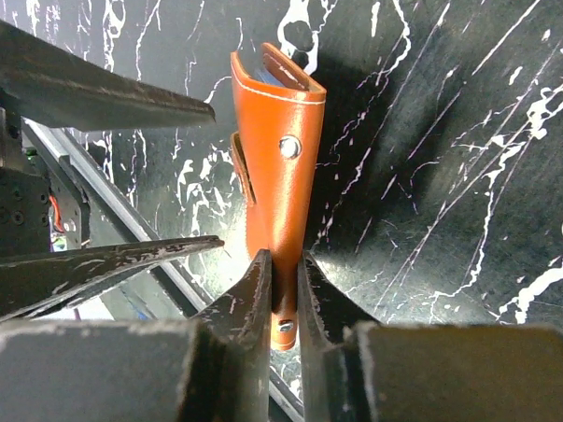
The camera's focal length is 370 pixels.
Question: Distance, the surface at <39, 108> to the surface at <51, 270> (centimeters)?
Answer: 6.2

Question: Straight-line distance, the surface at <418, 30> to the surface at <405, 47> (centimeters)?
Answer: 0.7

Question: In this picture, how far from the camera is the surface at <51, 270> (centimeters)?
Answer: 11.5

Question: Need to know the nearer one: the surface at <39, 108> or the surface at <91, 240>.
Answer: surface at <39, 108>

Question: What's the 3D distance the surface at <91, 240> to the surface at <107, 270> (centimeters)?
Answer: 29.6

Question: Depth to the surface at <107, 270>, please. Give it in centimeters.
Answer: 12.6

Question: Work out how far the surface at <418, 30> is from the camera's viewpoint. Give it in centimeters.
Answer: 12.2

